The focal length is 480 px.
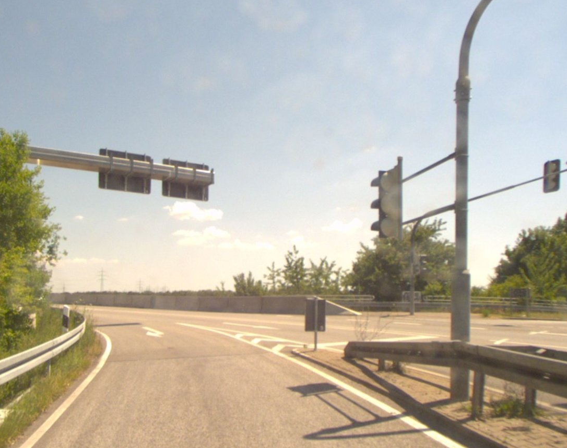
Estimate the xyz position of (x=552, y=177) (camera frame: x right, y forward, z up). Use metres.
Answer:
(11.07, 22.59, 1.76)

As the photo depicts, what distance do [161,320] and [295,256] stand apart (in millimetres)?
13666

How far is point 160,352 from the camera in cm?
1259

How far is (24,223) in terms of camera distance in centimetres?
1341

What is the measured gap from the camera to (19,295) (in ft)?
36.8

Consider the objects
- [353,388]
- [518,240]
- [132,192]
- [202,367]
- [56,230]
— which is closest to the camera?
[353,388]

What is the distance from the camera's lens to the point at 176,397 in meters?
7.09

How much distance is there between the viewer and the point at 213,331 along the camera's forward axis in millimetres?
18682

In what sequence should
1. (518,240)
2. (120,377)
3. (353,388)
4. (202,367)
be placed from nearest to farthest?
(353,388) < (120,377) < (202,367) < (518,240)

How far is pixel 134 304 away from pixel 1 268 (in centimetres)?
3505

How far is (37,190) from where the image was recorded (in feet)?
45.9

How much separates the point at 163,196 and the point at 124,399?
1861cm

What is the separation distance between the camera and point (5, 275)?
10.6 m

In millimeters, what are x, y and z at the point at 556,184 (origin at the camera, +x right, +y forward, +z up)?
(11284, 22628, 1488)

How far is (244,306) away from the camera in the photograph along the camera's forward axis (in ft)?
108

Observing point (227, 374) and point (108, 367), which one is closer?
point (227, 374)

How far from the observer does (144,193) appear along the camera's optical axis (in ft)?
79.5

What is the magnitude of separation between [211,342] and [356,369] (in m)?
6.88

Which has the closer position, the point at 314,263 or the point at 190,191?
the point at 190,191

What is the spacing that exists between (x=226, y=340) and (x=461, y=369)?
35.0 ft

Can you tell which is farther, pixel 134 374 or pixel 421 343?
pixel 421 343

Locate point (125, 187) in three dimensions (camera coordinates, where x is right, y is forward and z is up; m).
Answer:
(-8.15, 23.68, 1.83)

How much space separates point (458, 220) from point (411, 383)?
2.93 m
